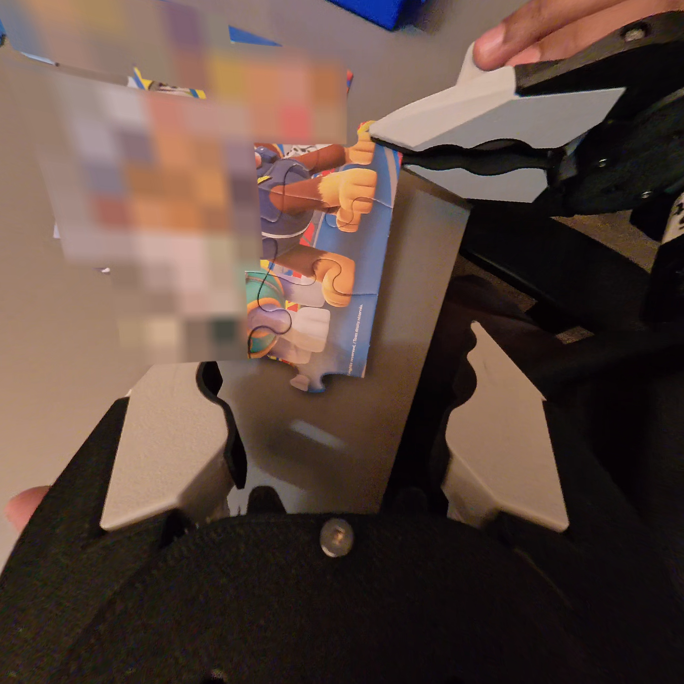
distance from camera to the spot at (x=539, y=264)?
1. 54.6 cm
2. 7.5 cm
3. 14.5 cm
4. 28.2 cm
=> 4.
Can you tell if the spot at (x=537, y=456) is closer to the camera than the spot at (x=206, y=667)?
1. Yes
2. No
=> 2.
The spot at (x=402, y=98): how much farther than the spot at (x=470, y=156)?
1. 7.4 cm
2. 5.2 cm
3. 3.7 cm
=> 1.
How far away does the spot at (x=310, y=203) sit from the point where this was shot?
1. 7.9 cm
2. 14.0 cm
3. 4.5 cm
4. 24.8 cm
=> 2.
